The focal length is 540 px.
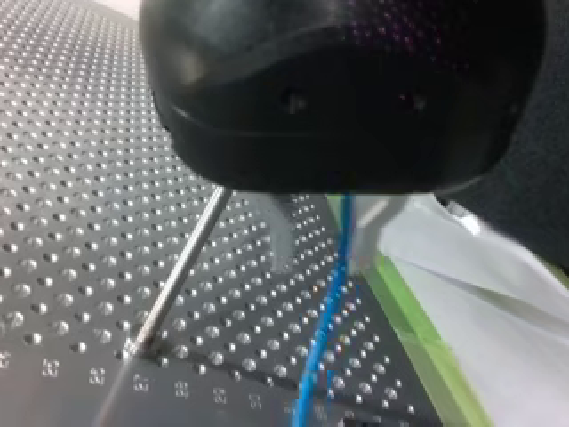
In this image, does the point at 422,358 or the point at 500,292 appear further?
the point at 500,292

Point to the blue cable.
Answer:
(326, 324)

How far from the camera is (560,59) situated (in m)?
0.79

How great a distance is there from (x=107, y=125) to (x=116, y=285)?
0.21 metres

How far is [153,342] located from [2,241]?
9.6 centimetres

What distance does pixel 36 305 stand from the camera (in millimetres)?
257

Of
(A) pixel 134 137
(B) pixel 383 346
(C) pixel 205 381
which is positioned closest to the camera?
(C) pixel 205 381

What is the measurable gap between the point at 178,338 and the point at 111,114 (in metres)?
0.27

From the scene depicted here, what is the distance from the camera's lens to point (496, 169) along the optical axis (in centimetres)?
83.9

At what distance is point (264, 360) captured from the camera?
11.90 inches

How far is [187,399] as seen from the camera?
253 millimetres

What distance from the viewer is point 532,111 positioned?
31.99 inches

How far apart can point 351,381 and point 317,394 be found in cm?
3.3

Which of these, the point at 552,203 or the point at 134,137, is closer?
the point at 134,137

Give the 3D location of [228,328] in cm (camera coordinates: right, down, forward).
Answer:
(-3.2, 6.7, 31.1)

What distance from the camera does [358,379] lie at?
1.083 feet

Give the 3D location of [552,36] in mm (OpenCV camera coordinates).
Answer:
(389, -257, 797)

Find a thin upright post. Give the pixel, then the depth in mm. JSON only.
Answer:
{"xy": [180, 271], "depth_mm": 245}

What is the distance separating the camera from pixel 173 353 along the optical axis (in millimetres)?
275
